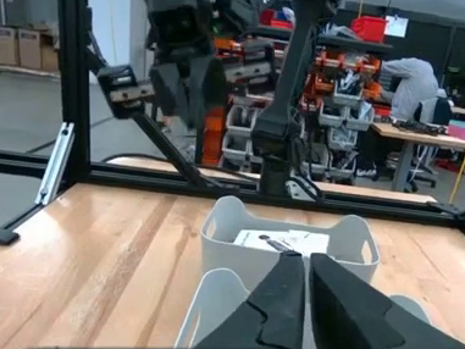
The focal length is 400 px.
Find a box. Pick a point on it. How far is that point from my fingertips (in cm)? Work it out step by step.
Where the fingertips would meet: pixel (305, 268), depth ~ 10.9 cm
Box: pixel (5, 33), depth ~ 467.6 cm
Forward = object depth - fingertip depth = 467.6 - 10.9 = 456.7 cm
Right of the fingertips ~ -314.1 cm
Down from the fingertips ~ -202.6 cm
Total distance = sqrt(forward**2 + right**2 + down**2) = sqrt(456.7**2 + (-314.1)**2 + (-202.6)**2) = 590.2 cm
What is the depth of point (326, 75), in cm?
217.3
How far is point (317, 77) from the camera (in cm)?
217.5
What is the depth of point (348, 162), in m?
2.31
